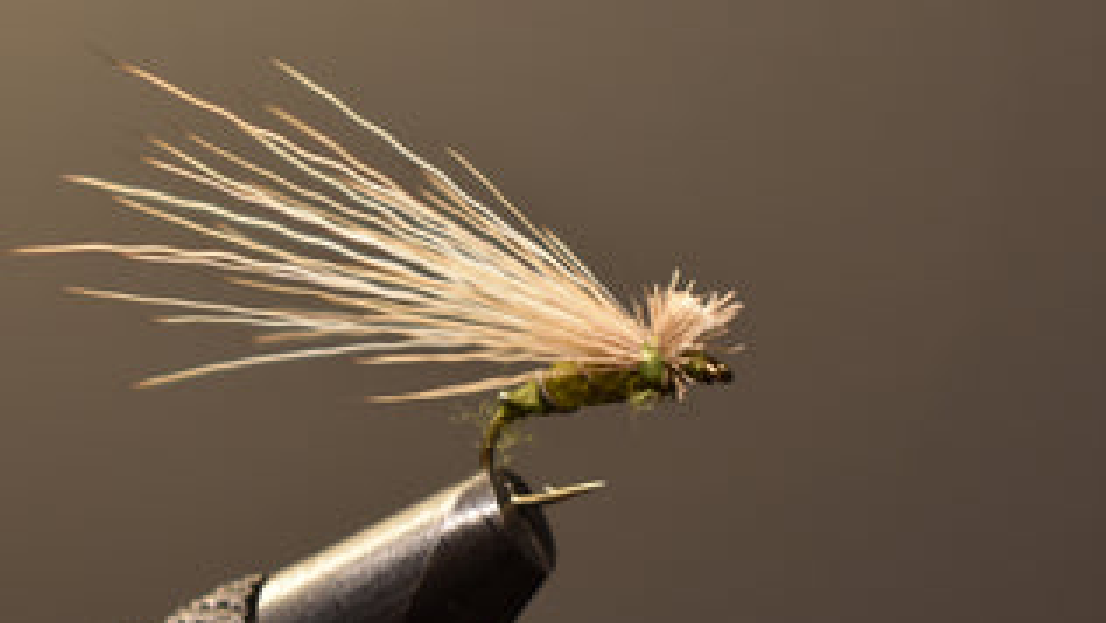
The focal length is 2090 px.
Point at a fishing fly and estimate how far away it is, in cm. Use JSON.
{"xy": [397, 274], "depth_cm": 7.5}
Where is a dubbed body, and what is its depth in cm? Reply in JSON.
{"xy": [600, 390], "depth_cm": 6.8}
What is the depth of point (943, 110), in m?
0.098
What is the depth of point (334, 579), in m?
0.063
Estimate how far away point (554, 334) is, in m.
0.070
